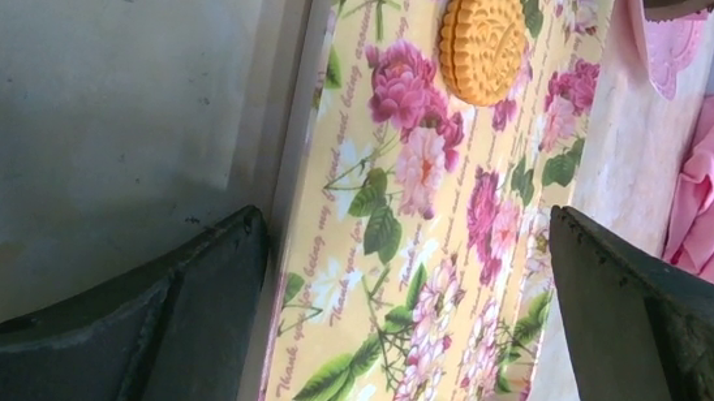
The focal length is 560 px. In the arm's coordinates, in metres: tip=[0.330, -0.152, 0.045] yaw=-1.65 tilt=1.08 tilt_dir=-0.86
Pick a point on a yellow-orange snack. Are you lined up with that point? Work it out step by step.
Yellow-orange snack: at (482, 35)
Spot straight below the gripper: (322, 198)
Error right in the image ~ 0.065 m
Error up in the image ~ 0.047 m
Image right, in the arm's axes = (cos(yaw), sin(yaw)) = (cos(-1.65), sin(-1.65)) = (-0.079, -0.997)
Image up, in the arm's axes = (-sin(yaw), cos(yaw)) = (0.997, -0.079)
Move = error right * image right + error up * image up = 0.065 * (-0.079, -0.997) + 0.047 * (0.997, -0.079) = (0.042, -0.069) m
New position = tip + move = (0.330, -0.152) + (0.042, -0.069) = (0.372, -0.221) m
Length of the move = sqrt(0.042**2 + (-0.069)**2) = 0.081 m
Lined up (within 0.02 m)? 0.081 >= 0.02, so no
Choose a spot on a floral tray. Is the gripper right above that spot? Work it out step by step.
Floral tray: at (417, 292)
Spot straight below the gripper: (322, 198)
Error right in the image ~ 0.053 m
Error up in the image ~ -0.051 m
Image right, in the arm's axes = (cos(yaw), sin(yaw)) = (cos(-1.65), sin(-1.65)) = (-0.079, -0.997)
Image up, in the arm's axes = (-sin(yaw), cos(yaw)) = (0.997, -0.079)
Move = error right * image right + error up * image up = 0.053 * (-0.079, -0.997) + (-0.051) * (0.997, -0.079) = (-0.055, -0.049) m
New position = tip + move = (0.330, -0.152) + (-0.055, -0.049) = (0.275, -0.201) m
Length of the move = sqrt((-0.055)**2 + (-0.049)**2) = 0.074 m
Lined up (within 0.02 m)? 0.074 >= 0.02, so no
